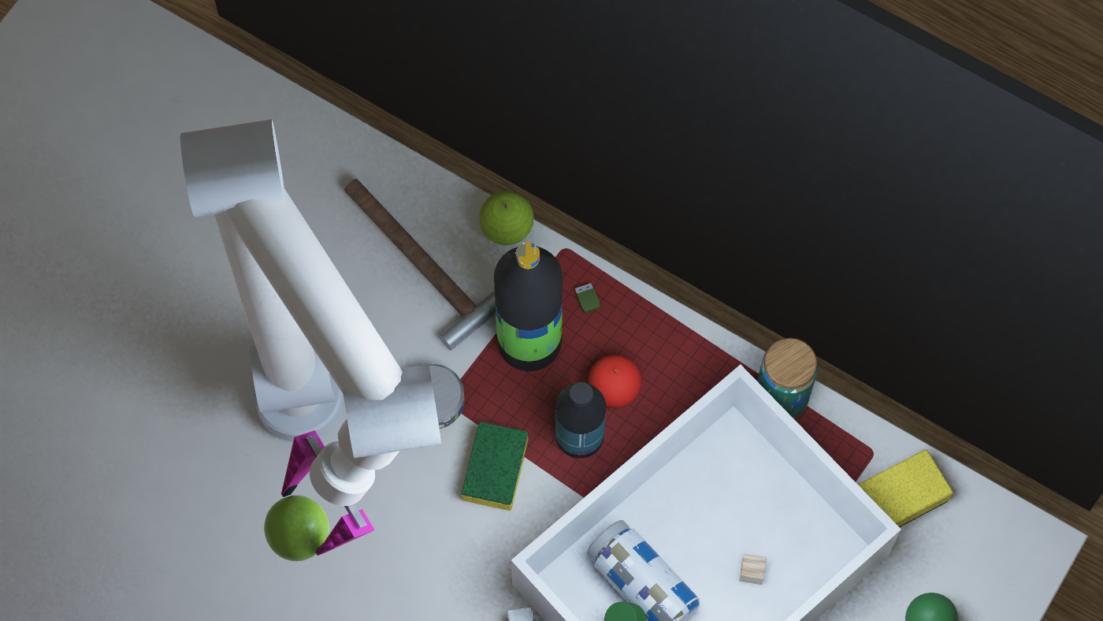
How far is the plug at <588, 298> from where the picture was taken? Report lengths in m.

3.36

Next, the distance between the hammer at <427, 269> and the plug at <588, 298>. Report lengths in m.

0.22

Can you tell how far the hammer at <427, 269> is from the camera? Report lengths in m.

3.36

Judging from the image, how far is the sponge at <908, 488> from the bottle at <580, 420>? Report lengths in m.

0.45

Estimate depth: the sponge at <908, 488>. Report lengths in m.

3.23

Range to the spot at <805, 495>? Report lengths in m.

3.26

